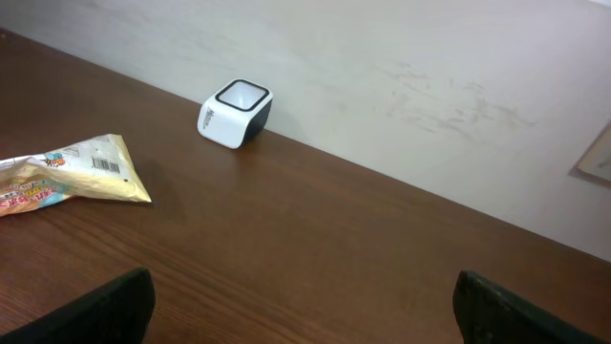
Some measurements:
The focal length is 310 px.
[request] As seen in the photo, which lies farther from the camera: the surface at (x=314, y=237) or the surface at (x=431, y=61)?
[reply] The surface at (x=431, y=61)
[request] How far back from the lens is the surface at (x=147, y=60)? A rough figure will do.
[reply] 68 cm
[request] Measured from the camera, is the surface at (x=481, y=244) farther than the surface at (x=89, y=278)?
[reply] Yes
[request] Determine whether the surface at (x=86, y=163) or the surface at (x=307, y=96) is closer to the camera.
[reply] The surface at (x=86, y=163)
